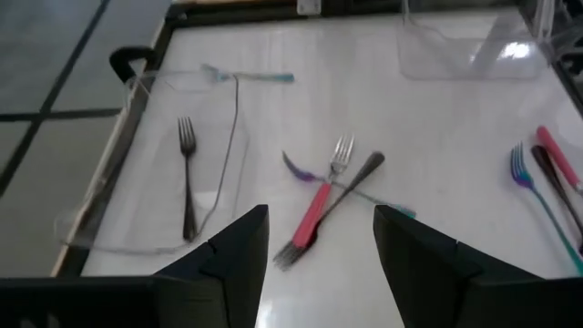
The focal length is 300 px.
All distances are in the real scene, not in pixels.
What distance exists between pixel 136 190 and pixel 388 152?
0.409 meters

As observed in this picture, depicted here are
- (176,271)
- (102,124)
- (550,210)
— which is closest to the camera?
(176,271)

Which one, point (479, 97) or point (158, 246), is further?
point (479, 97)

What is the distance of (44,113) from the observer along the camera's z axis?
1654 millimetres

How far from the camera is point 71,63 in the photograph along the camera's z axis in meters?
1.862

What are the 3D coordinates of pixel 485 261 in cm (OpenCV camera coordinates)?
(4.2, 2.1, 6.4)

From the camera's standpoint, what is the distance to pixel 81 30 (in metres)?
2.045

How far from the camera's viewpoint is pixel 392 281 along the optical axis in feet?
0.295

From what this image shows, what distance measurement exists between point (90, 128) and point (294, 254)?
1.632m

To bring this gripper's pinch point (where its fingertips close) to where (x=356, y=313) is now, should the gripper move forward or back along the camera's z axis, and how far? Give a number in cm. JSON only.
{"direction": "forward", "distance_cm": 24.6}

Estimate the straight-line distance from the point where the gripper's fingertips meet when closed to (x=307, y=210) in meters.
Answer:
0.325

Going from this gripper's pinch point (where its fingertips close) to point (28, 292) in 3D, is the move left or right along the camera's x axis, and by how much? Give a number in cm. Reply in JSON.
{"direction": "left", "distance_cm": 4.2}

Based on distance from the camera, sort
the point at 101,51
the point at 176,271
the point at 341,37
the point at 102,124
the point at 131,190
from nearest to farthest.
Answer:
the point at 176,271
the point at 131,190
the point at 341,37
the point at 102,124
the point at 101,51

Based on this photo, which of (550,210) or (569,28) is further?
(569,28)

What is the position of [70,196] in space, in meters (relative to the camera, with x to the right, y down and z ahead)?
(-1.029, 0.135, 1.343)

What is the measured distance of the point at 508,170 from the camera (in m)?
0.438

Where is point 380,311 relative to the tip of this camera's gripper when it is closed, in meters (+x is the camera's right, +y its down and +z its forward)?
(0.094, 0.156, 0.245)

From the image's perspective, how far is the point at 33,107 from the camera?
1.675 m

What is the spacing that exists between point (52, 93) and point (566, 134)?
227.5 cm

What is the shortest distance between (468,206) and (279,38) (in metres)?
0.503

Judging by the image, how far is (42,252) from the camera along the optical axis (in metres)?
1.206

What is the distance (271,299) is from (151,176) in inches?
11.07

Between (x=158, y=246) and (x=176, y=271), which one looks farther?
(x=158, y=246)

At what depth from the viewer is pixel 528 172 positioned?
1.414 feet

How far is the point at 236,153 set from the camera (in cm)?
49.6

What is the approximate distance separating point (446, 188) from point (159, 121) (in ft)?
1.637

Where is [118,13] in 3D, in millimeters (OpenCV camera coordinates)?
(-1273, -1117, 2120)
